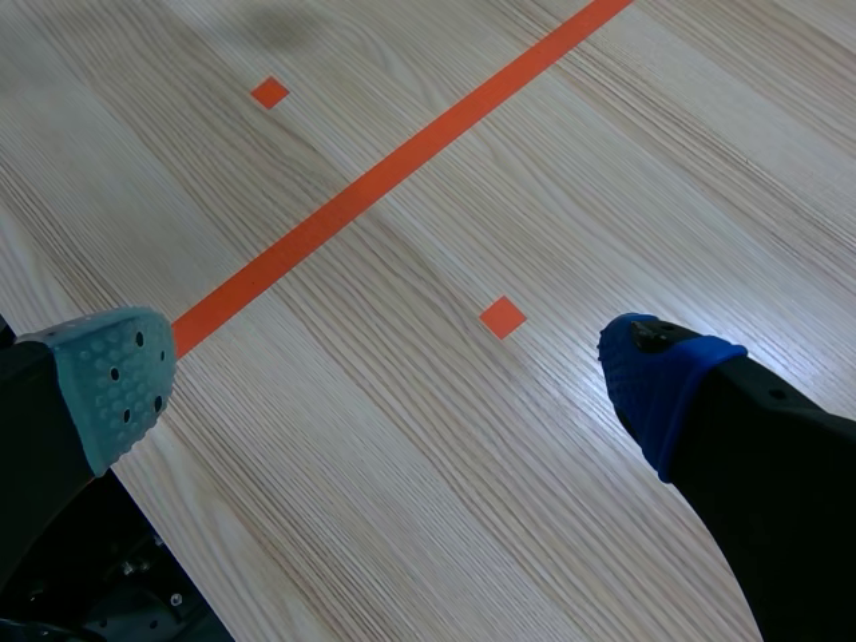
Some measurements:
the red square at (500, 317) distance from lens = 0.30 metres
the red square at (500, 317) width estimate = 0.02 metres
